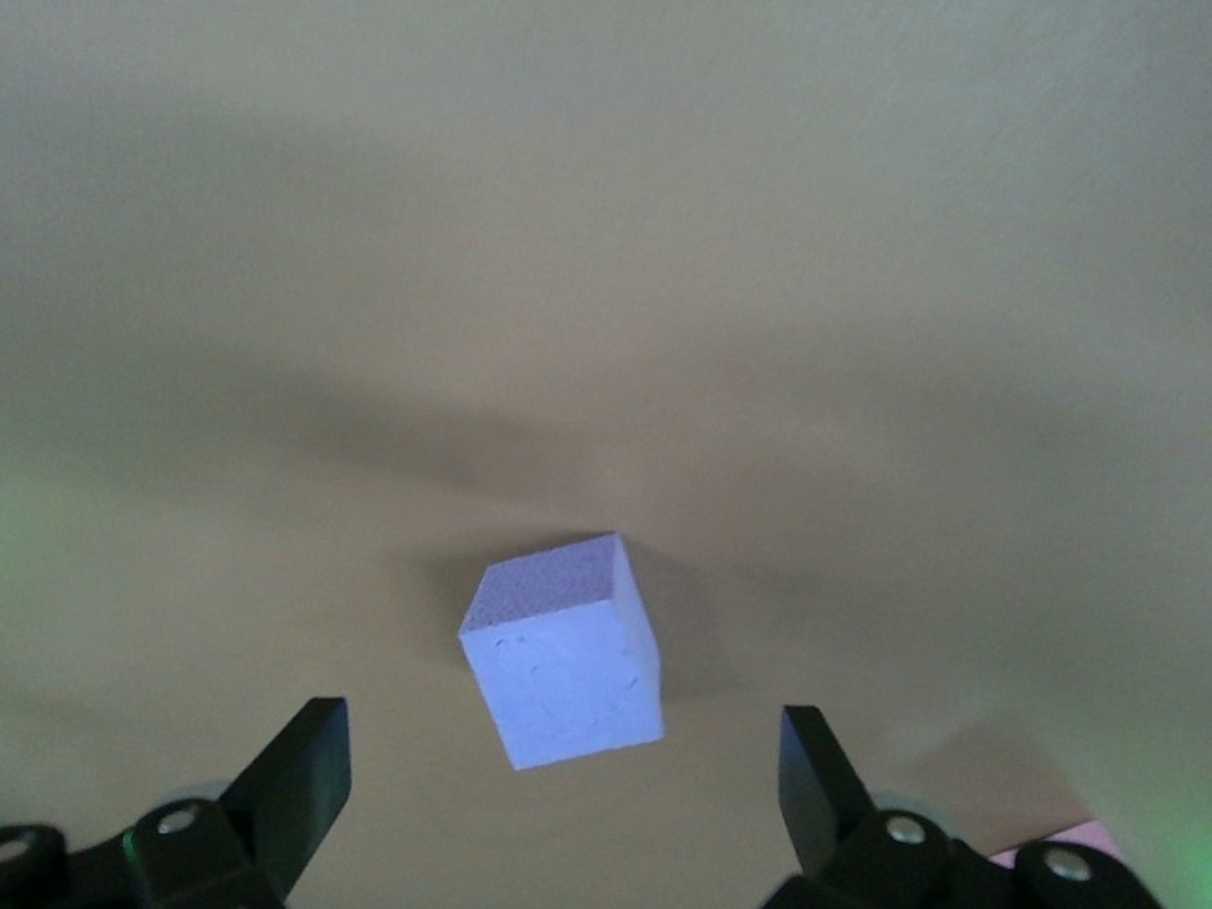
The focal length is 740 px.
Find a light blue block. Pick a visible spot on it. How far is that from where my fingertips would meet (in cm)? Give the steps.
Where the fingertips would meet: at (565, 740), depth: about 16.4 cm
Light blue block: at (557, 639), depth: about 26.0 cm
Forward = object depth - fingertip depth = 26.0 - 16.4 = 9.6 cm
Right of the fingertips: about -0.9 cm
Down from the fingertips: about 0.0 cm
Distance = sqrt(forward^2 + right^2 + down^2) = sqrt(9.6^2 + (-0.9)^2 + 0.0^2) = 9.6 cm
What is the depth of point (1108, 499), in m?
0.296
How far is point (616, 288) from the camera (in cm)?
26.3
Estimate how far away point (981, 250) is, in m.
0.253
